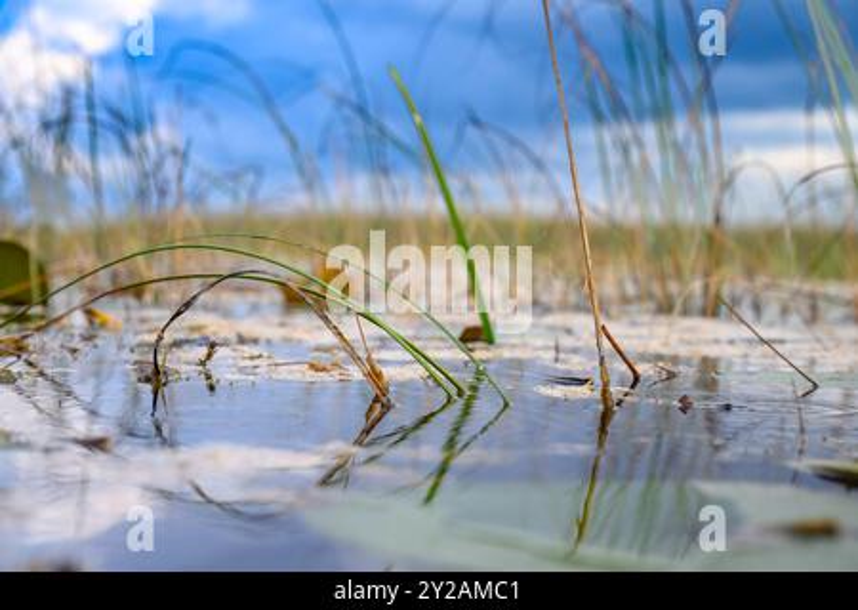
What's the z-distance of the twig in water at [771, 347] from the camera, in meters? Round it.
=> 1.46 m
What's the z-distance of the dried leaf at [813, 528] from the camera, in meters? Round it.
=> 1.00 m
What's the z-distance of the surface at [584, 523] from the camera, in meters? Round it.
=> 1.00 m
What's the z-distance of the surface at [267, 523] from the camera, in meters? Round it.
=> 0.98 m
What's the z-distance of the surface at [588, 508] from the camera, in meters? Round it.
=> 1.02 m
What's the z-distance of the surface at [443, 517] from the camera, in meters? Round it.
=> 1.00 m
